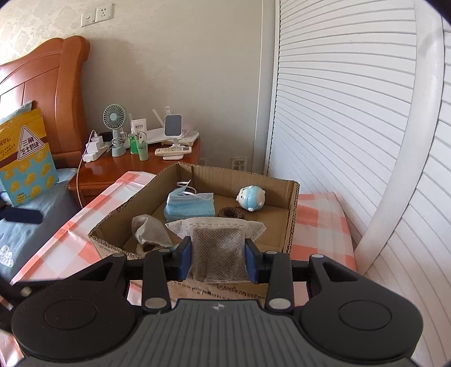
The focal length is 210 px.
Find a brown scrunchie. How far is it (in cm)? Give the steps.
Location: (231, 212)
Edges: (219, 210), (244, 212)
Apparent size = sqrt((244 - 219)^2 + (212 - 210)^2) = 25 px
True size ≈ 4.4 cm
Depth = focal length * true size / apparent size = 210 * 4.4 / 25 = 37.0 cm
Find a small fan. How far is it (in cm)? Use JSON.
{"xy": [114, 118], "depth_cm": 71.9}
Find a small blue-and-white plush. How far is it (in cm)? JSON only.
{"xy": [251, 199], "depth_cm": 36.4}
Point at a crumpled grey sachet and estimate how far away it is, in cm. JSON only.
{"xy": [150, 230], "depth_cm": 28.6}
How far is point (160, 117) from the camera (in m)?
0.913
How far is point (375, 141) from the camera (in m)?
0.300
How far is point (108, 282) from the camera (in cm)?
6.4
